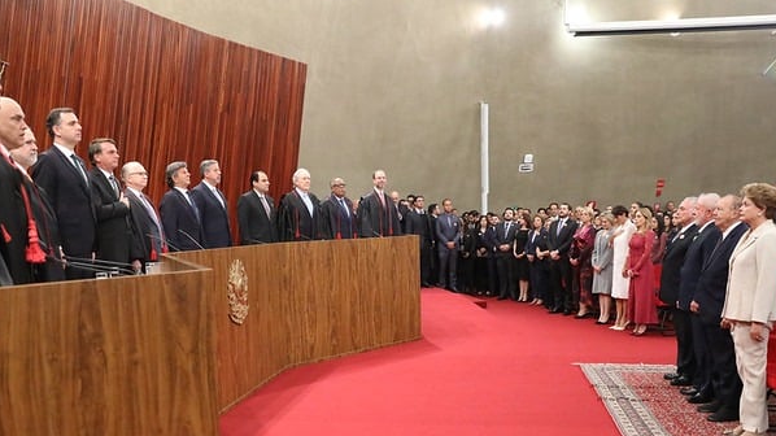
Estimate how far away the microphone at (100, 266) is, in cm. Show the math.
Edges: (63, 265), (137, 267)
True size parallel to the image plane ~ 28.2 cm
Size in pixels = sqrt((137 - 63)**2 + (267 - 265)**2) = 74 px
Focal length ~ 740 px
Distance from the camera = focal length * true size / size in pixels = 740 * 28.2 / 74 = 282.0 cm
